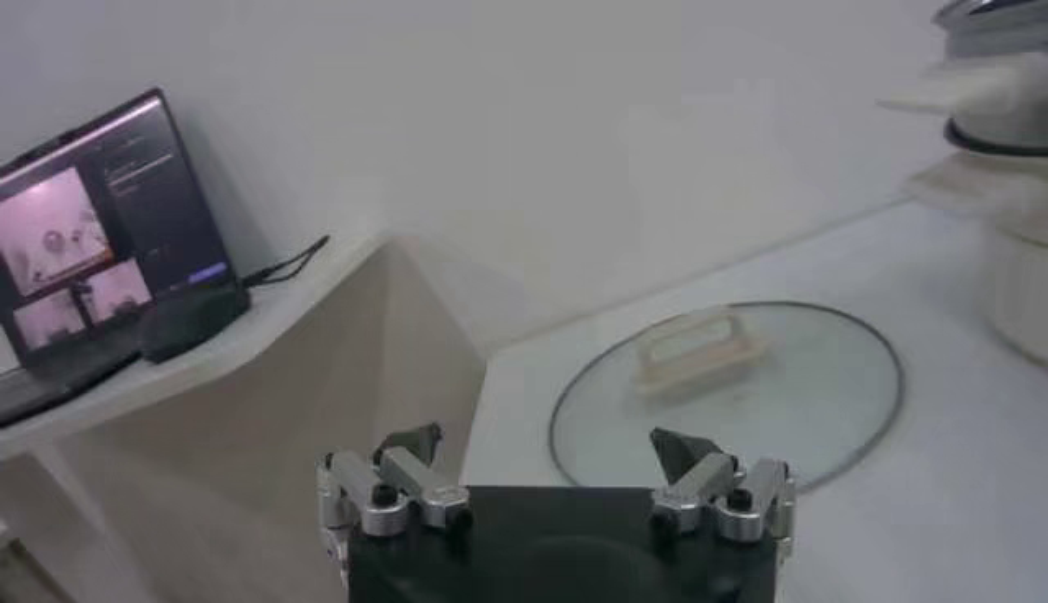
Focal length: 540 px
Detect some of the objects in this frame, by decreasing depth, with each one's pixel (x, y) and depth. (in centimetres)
- black cable: [264, 276]; 65.5 cm
- black laptop: [107, 218]; 63.9 cm
- glass pot lid: [809, 387]; 40.1 cm

